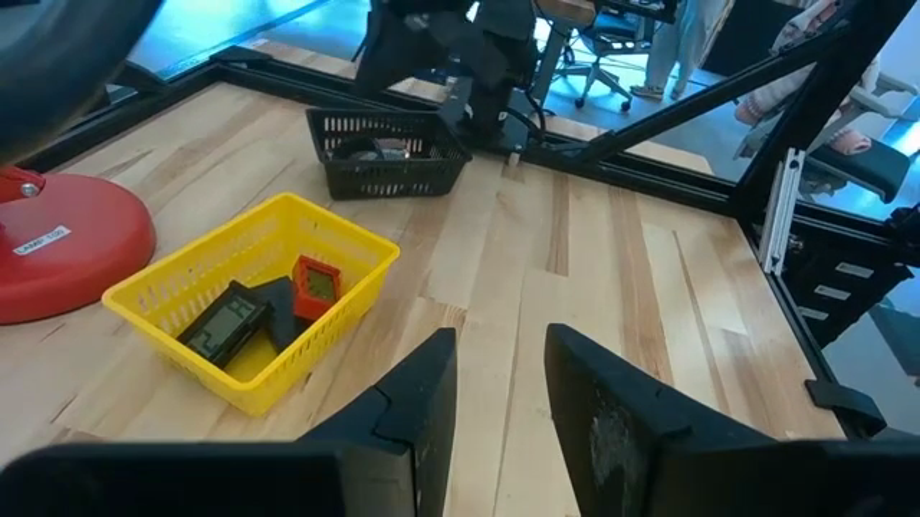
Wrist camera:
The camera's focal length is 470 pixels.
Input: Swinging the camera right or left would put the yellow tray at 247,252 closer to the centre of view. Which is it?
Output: left
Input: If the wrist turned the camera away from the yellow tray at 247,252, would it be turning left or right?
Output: right
